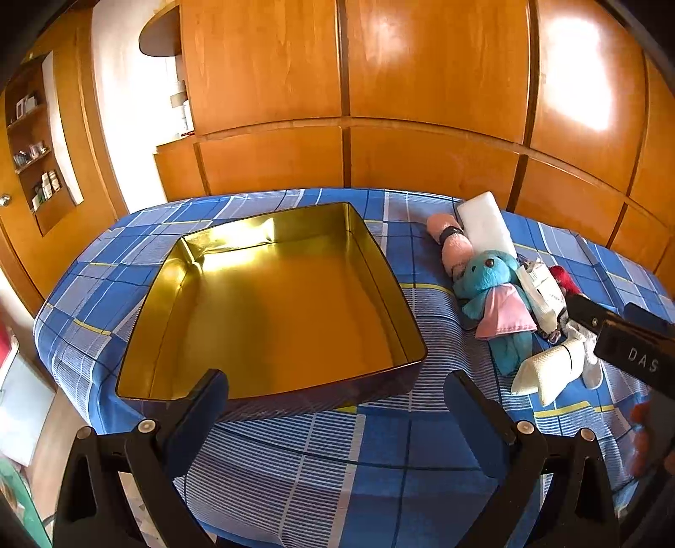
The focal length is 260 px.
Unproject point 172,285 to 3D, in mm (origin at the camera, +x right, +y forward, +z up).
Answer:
(-222, 303, 13)

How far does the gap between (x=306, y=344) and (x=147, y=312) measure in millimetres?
185

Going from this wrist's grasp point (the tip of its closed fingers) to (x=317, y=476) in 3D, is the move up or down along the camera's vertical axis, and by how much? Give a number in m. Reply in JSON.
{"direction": "down", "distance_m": 0.100}

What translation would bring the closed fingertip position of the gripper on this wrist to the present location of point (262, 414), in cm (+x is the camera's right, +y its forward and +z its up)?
(-5.7, 5.1, -5.9)

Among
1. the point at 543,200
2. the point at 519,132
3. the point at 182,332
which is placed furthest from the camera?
the point at 543,200

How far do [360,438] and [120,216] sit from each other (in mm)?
1973

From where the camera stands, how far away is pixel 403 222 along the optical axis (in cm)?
40.2

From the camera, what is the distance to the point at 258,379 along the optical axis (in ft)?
0.739

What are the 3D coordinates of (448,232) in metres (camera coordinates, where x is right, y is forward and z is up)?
(0.154, 0.325, 0.085)

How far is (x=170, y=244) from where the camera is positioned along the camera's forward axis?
41.8 cm

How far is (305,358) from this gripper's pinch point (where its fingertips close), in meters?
0.116

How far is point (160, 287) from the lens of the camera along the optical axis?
272mm

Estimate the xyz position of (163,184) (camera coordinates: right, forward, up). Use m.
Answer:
(-0.536, 0.626, 0.345)

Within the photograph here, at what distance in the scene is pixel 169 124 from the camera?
0.876 m

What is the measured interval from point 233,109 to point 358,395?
1.935 ft

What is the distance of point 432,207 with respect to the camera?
439 mm

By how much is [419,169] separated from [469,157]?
0.111m

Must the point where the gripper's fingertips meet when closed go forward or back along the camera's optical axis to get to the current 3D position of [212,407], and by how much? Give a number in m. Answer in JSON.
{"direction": "back", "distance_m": 0.042}

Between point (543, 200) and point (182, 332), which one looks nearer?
point (182, 332)

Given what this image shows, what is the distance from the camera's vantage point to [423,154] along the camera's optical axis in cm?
43.8

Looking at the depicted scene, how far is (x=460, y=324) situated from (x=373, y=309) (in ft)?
0.323

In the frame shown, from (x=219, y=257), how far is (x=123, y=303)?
17.9 centimetres

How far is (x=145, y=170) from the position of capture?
109.5cm

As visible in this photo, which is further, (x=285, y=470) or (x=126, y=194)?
(x=126, y=194)

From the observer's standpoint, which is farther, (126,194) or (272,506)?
(126,194)

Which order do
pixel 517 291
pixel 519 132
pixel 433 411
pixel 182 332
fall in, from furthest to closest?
1. pixel 519 132
2. pixel 182 332
3. pixel 517 291
4. pixel 433 411

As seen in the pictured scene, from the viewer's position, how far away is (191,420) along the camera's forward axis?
0.071m
